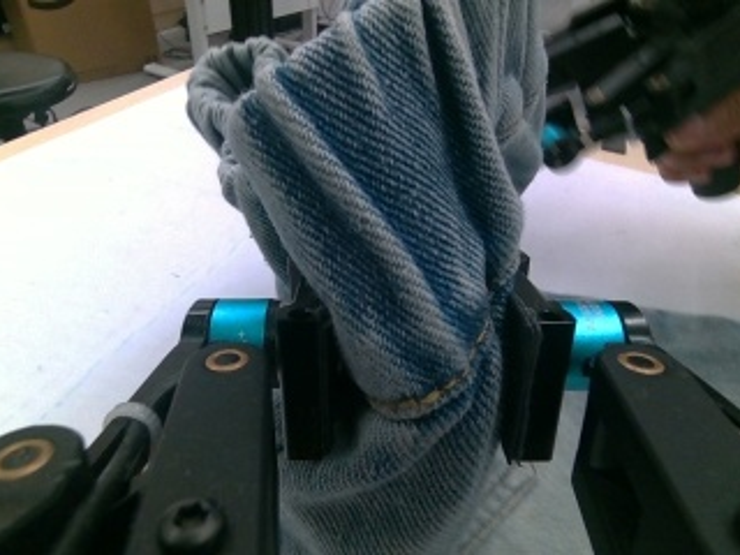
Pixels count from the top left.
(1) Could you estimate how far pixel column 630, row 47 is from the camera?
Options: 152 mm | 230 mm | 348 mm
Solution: 230 mm
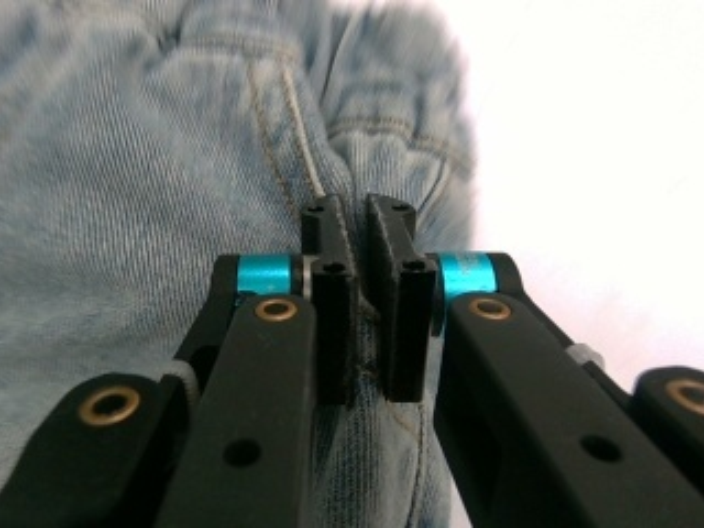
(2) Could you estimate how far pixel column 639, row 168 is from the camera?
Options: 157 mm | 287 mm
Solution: 157 mm
